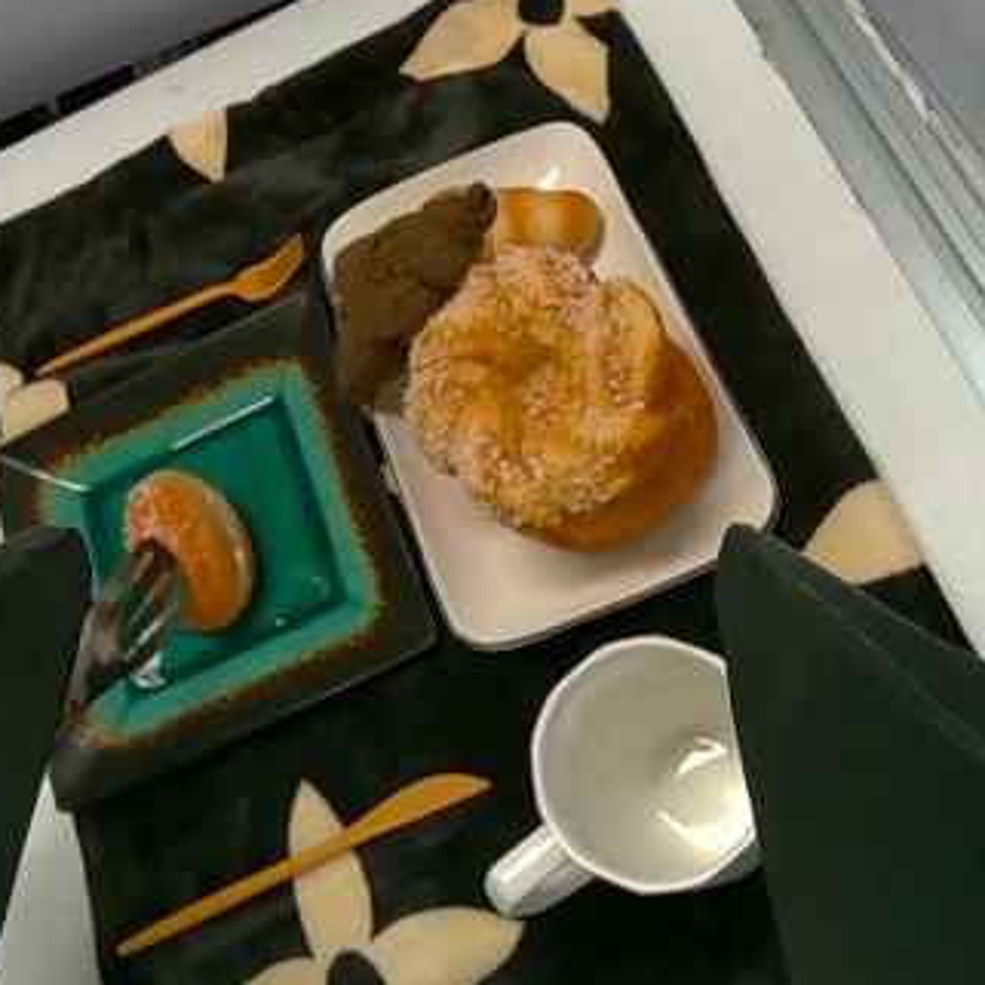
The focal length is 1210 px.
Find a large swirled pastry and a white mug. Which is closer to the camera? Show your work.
Large swirled pastry: pixel (553, 397), depth: about 51.1 cm
White mug: pixel (636, 756), depth: about 43.9 cm
Compare the depths: 43.9 < 51.1
Closer to the camera: white mug
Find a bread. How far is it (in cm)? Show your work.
Position in the image: (179, 510)
Edges: (144, 478), (242, 608)
Size in the image = sqrt((242 - 144)^2 + (608 - 478)^2) = 163 px
True size: about 7.9 cm
Distance = focal length * true size / size in the image = 1210 * 7.9 / 163 = 58.6 cm
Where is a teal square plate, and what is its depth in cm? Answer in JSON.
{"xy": [240, 412], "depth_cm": 63.4}
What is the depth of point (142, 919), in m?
0.549
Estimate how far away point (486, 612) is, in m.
0.539
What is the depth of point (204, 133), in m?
0.713
